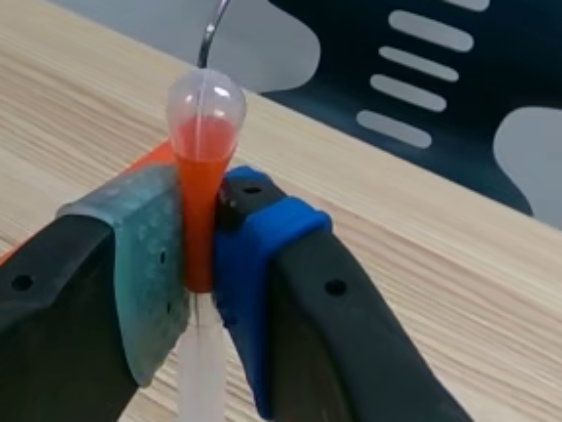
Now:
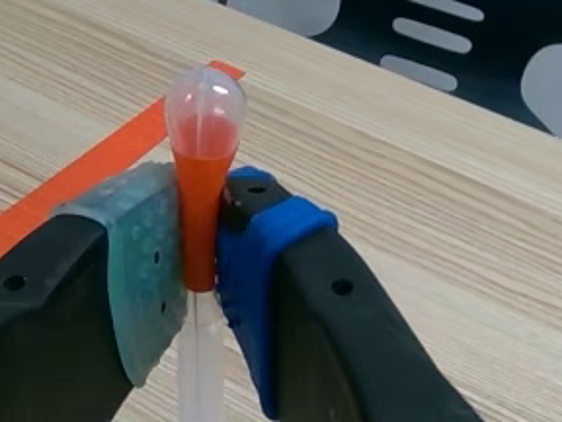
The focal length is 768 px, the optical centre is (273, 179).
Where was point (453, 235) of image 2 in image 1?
[413, 309]
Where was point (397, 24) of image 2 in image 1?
[374, 80]
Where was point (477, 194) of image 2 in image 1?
[437, 268]
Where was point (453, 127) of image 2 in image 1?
[418, 200]
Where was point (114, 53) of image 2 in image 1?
[91, 116]
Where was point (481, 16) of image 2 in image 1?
[455, 76]
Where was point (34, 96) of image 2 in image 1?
[10, 158]
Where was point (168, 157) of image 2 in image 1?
hidden
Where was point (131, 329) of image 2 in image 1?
on the gripper
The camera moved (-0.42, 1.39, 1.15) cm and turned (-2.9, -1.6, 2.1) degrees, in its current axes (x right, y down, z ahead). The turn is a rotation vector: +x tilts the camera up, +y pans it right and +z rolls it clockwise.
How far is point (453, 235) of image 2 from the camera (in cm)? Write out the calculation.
In image 1: (413, 309)
Lens distortion: small
With the camera's turn undone = (413, 309) rotated by (2.9, 1.6, -2.1) degrees = (438, 264)
Shift in y = 264 - 235 = 29 px
Pixels from centre = 264 - 179 = 85 px
Depth = (focal length * move down - pixels from centre * move ahead) / shift = (768 * 1.39 - 85 * 1.15) / 29 = (1067.52 - 97.75) / 29 = 969.77 / 29 = 33.4 cm
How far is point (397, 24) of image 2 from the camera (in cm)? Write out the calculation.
In image 1: (374, 80)
Lens distortion: small
With the camera's turn undone = (374, 80) rotated by (2.9, 1.6, -2.1) degrees = (392, 36)
Shift in y = 36 - 24 = 12 px
Pixels from centre = 36 - 179 = -143 px
Depth = (focal length * move down - pixels from centre * move ahead) / shift = (768 * 1.39 - (-143) * 1.15) / 12 = (1067.52 - (-164.45)) / 12 = 1231.97 / 12 = 102.7 cm
